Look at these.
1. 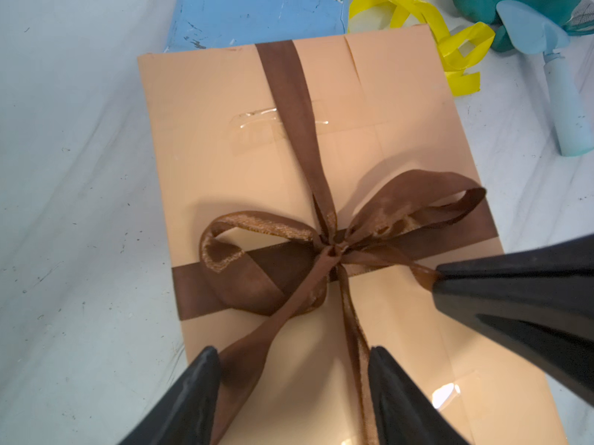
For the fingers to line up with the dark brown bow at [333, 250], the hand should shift 0.6 inches to the right.
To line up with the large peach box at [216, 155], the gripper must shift left.
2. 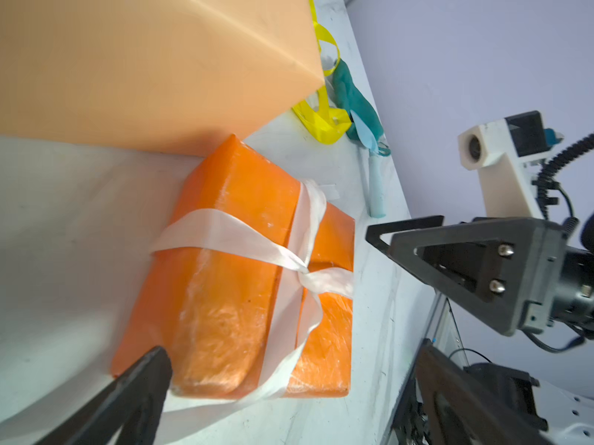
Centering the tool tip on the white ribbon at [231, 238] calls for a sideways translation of 1.4 inches to the left.
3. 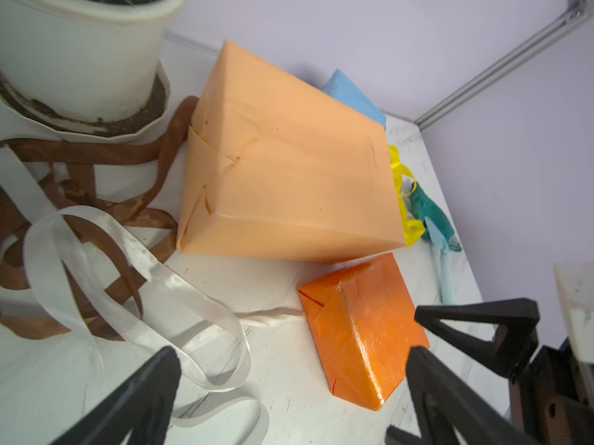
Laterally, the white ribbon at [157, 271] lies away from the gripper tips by 5.8 inches to the left.
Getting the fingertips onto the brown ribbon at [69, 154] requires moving 8.8 inches to the left, 1.2 inches up and 7.2 inches forward.
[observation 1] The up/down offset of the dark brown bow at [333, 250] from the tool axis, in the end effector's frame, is 1.1 inches up.
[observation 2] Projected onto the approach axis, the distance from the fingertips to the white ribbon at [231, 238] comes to 2.1 inches.
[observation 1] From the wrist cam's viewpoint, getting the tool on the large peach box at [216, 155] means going up.
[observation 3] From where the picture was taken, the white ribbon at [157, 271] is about 10.2 inches away.
